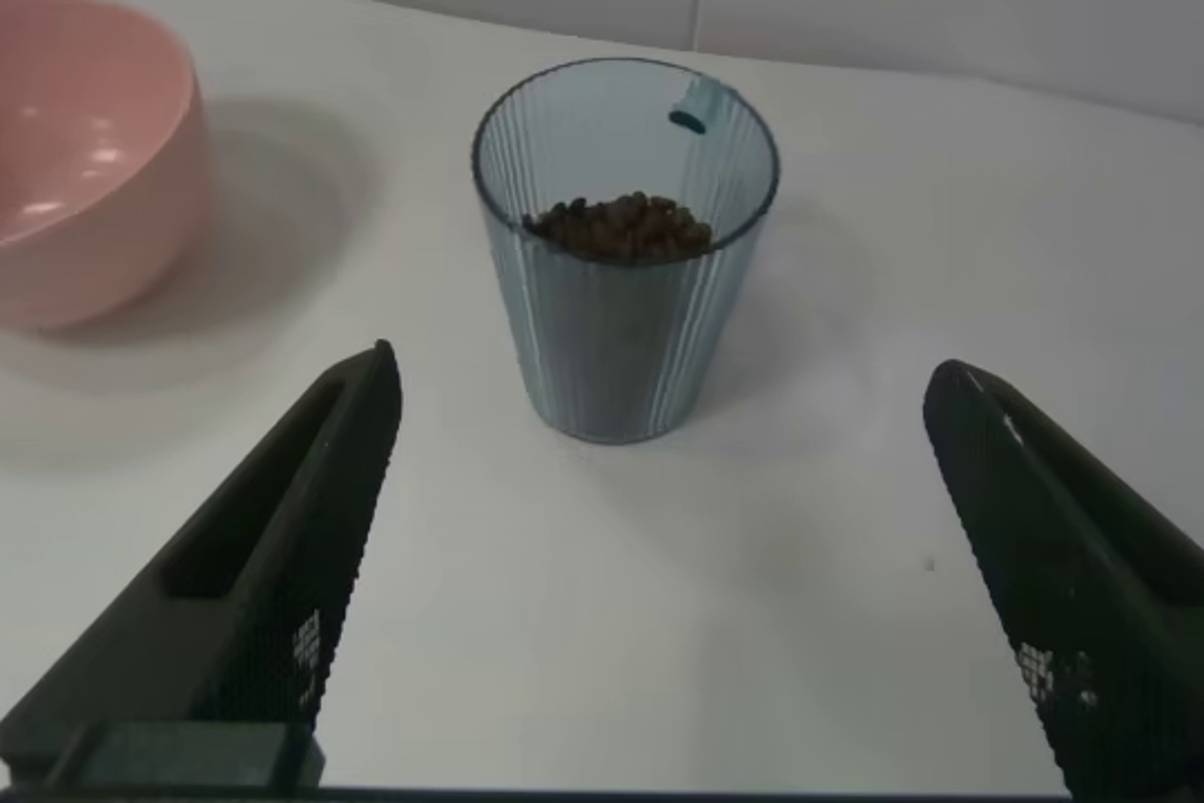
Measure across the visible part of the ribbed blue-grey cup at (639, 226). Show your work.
Actual span ≈ 12.2 cm
Endpoints: (601, 61), (685, 417)
Apparent span = sqrt((685 - 601)^2 + (417 - 61)^2) = 366 px
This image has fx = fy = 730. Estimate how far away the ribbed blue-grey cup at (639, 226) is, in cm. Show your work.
Distance from the camera = focal length * actual span / apparent span = 730 * 12.2 / 366 = 24.3 cm
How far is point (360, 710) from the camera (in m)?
0.221
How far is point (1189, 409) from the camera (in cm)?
29.3
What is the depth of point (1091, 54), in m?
0.379
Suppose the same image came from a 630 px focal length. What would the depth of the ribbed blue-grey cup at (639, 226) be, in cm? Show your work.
Distance from the camera = focal length * actual span / apparent span = 630 * 12.2 / 366 = 21.0 cm
